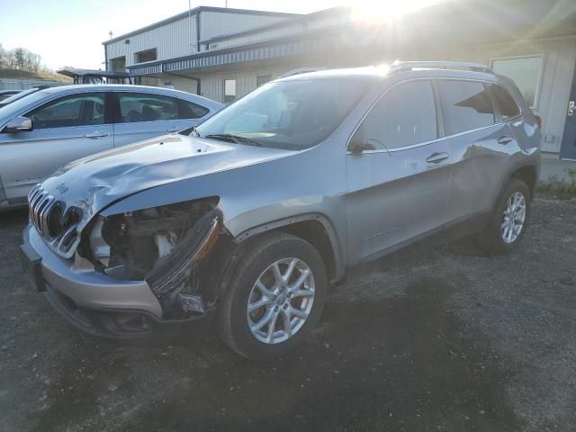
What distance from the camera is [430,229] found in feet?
12.0

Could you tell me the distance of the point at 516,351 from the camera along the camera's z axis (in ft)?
9.77

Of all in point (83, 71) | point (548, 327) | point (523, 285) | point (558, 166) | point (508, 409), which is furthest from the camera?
point (83, 71)

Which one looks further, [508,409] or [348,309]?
[348,309]

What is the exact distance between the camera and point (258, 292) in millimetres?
2672

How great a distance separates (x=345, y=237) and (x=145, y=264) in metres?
1.27

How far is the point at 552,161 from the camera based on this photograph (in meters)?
9.96

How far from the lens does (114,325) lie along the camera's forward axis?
2350 millimetres

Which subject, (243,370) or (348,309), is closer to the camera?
(243,370)

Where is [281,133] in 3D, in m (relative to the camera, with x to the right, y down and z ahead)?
(-0.05, -0.60, 3.30)

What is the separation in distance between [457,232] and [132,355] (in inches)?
111

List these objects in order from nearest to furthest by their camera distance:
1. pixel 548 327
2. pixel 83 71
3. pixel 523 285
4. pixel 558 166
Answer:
pixel 548 327 < pixel 523 285 < pixel 558 166 < pixel 83 71

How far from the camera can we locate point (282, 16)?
94.9ft

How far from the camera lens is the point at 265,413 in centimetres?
236

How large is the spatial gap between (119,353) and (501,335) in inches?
102

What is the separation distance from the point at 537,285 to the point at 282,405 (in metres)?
2.82

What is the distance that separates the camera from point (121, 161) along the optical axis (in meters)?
2.91

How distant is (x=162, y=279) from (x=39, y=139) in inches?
155

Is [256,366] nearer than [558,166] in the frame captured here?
Yes

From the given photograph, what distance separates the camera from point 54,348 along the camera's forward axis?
292 centimetres

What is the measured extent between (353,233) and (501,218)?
2.24 metres

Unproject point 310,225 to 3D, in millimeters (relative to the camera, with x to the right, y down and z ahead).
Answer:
(145, 60, 2863)

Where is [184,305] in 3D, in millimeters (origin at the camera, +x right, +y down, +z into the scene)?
(-537, 466, 2352)
